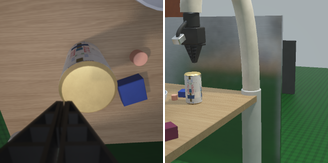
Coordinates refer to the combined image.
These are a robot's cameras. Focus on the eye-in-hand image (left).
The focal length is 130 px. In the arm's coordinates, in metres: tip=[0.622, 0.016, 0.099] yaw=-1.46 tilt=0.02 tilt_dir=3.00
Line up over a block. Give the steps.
Block: pixel (131, 89)
Going straight down, the gripper lands at: (68, 83)
Gap right in the image ≈ 0.114 m
Gap up in the image ≈ -0.062 m
Image right, in the arm's axes = (cos(yaw), sin(yaw)) = (cos(-1.46), sin(-1.46)) = (0.111, -0.994)
Image up, in the arm's axes = (-sin(yaw), cos(yaw)) = (0.994, 0.111)
Move = gap right * image right + gap up * image up = 0.114 * (0.111, -0.994) + (-0.062) * (0.994, 0.111) = (-0.049, -0.120) m
Goal = tip + move = (0.622, 0.016) + (-0.049, -0.120) = (0.573, -0.104) m
Distance to move = sqrt((-0.049)^2 + (-0.120)^2) = 0.130 m
Lined up to begin with (within 0.02 m)? 0.130 >= 0.02, so no
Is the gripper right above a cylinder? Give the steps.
Cylinder: pixel (138, 57)
Going straight down, the gripper lands at: (68, 83)
Gap right in the image ≈ 0.116 m
Gap up in the image ≈ 0.000 m
Image right, in the arm's axes = (cos(yaw), sin(yaw)) = (cos(-1.46), sin(-1.46)) = (0.111, -0.994)
Image up, in the arm's axes = (-sin(yaw), cos(yaw)) = (0.994, 0.111)
Move = gap right * image right + gap up * image up = 0.116 * (0.111, -0.994) + 0.000 * (0.994, 0.111) = (0.013, -0.115) m
Goal = tip + move = (0.622, 0.016) + (0.013, -0.115) = (0.635, -0.099) m
Distance to move = sqrt(0.013^2 + (-0.115)^2) = 0.116 m
Lined up (within 0.02 m)? 0.116 >= 0.02, so no
